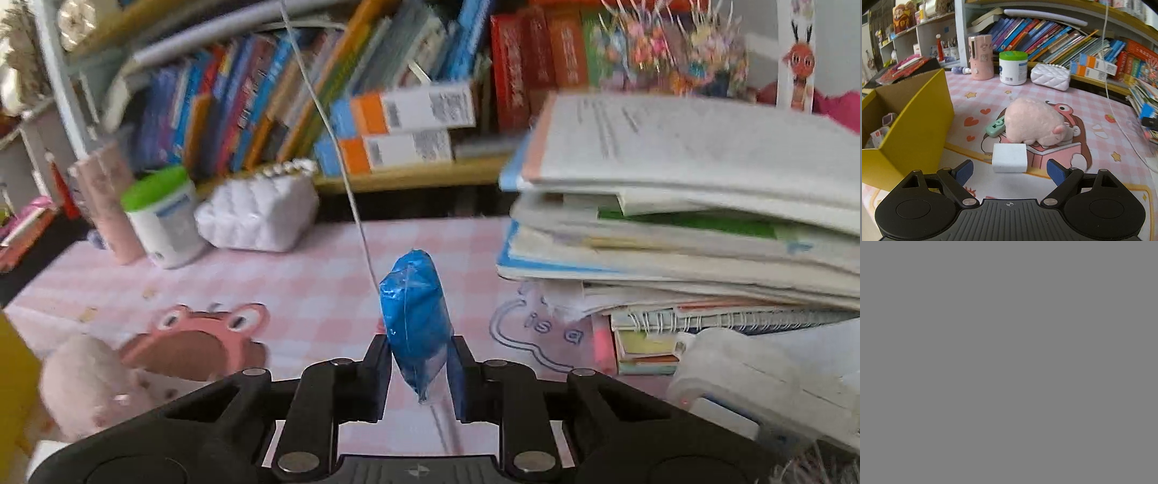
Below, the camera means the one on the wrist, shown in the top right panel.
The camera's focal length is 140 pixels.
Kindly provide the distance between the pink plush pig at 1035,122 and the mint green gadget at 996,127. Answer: 9 cm
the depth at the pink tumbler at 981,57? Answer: 42 cm
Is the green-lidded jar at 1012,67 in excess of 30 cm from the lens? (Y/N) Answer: Y
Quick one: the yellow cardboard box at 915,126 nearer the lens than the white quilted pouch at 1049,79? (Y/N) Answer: Y
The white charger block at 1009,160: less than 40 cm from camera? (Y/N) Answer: Y
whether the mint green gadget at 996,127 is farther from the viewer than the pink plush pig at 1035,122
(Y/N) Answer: Y
